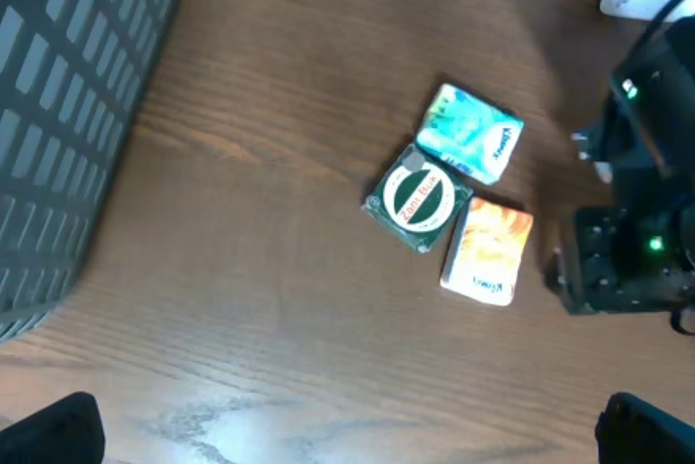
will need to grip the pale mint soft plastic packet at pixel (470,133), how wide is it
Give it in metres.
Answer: ~0.074 m
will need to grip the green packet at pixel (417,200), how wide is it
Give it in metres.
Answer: ~0.063 m
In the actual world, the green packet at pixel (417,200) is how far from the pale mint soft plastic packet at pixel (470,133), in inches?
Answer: ~2.6 in
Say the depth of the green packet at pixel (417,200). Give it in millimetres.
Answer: ~401 mm
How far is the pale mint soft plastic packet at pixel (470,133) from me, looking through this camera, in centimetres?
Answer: ~40.1 cm
